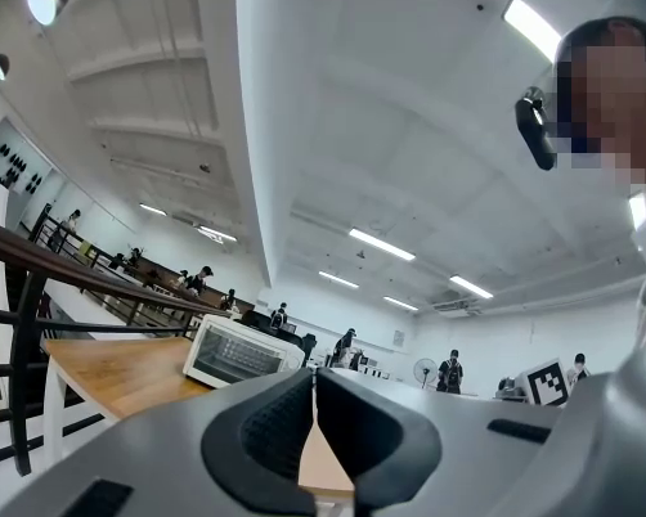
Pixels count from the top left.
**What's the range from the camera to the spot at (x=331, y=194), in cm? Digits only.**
341.7

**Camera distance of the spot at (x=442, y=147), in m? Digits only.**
2.088

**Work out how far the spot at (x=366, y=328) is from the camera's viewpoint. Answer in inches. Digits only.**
228.7

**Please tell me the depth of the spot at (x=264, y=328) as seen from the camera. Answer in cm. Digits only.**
189.0

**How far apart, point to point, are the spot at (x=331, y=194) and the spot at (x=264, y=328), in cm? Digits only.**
253.0

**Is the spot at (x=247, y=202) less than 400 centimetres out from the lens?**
Yes.

